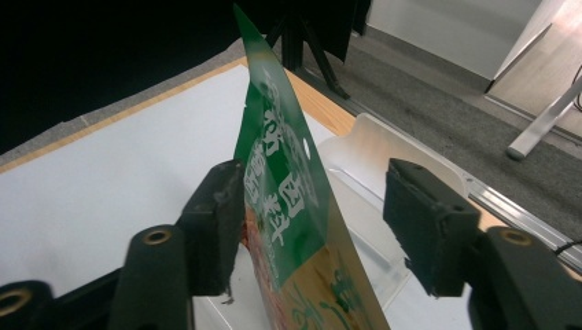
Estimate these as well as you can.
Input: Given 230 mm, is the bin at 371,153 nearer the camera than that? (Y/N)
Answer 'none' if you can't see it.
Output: N
